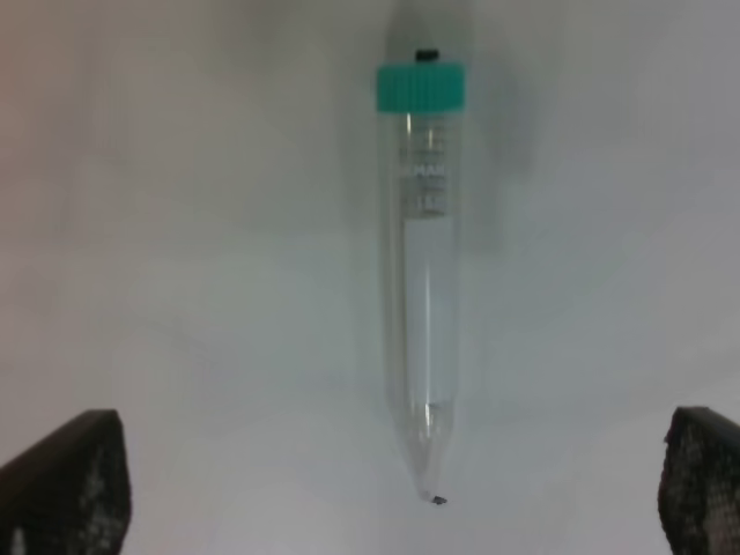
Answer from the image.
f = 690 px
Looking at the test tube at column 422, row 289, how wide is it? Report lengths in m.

~0.02m

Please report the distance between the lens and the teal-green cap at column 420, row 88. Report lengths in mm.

~170mm

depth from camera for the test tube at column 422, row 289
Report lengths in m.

~0.20m

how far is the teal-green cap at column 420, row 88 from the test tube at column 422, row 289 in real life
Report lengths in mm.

~56mm

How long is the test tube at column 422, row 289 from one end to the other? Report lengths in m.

~0.13m

